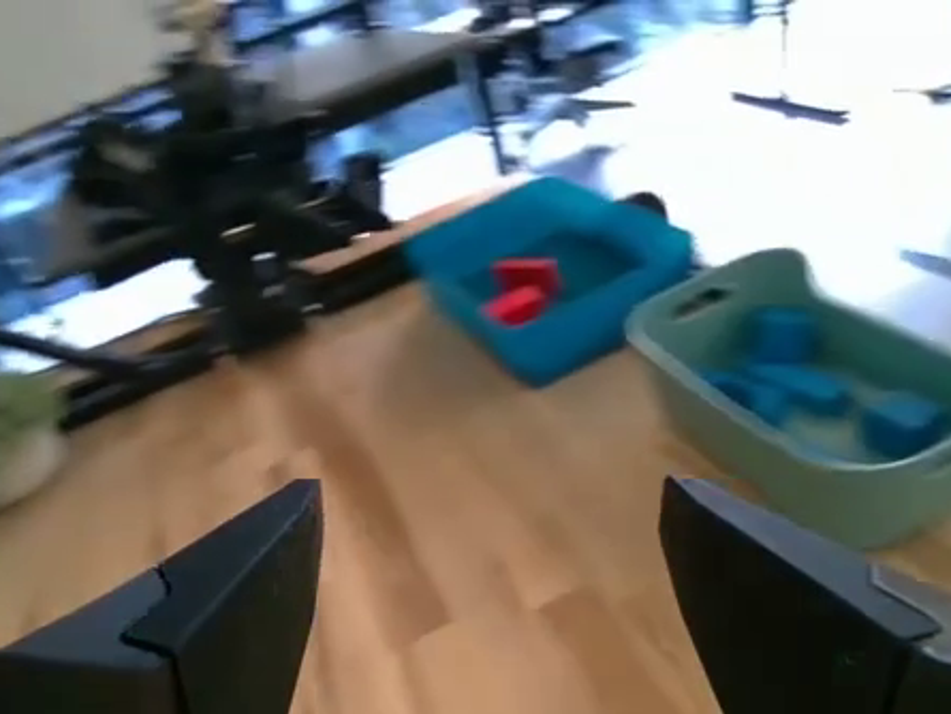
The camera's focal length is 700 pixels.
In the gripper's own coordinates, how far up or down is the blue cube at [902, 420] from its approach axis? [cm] Go 10.0 cm down.
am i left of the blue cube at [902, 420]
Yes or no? Yes.
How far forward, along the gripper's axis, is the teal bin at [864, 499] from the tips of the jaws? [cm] 20.0 cm ahead.
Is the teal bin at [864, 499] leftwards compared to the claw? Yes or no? No.
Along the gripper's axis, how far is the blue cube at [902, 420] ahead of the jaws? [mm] About 268 mm, forward only.
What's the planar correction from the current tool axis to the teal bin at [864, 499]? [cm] Move 19.9 cm right and 11.3 cm down.
